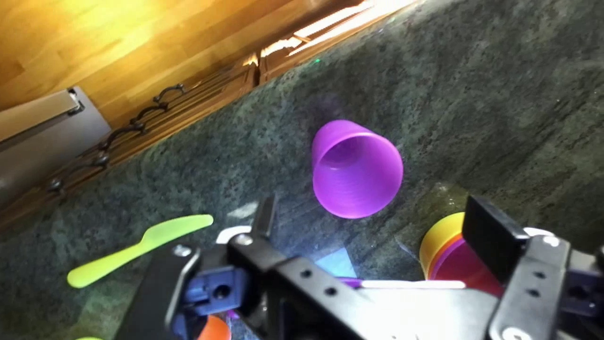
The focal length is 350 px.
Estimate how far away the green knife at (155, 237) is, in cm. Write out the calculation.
Physical size ≈ 17.2 cm
Edge pixels: (67, 282), (204, 213)
Apparent size = sqrt((204 - 67)^2 + (282 - 213)^2) = 153 px
Depth = focal length * physical size / apparent size = 350 * 17.2 / 153 = 39.3 cm
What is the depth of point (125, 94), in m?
1.25
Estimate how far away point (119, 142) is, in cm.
59.5
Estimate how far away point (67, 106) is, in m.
1.09
